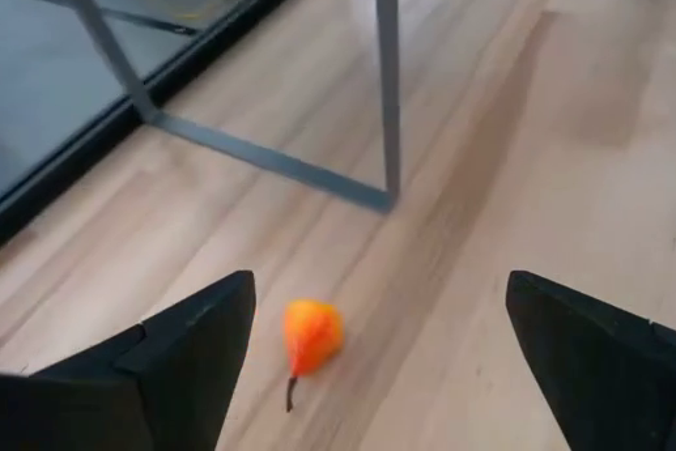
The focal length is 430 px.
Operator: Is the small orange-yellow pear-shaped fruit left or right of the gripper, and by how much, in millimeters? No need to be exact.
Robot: 26 millimetres to the left
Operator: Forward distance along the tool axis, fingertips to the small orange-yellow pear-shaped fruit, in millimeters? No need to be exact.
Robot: approximately 74 millimetres
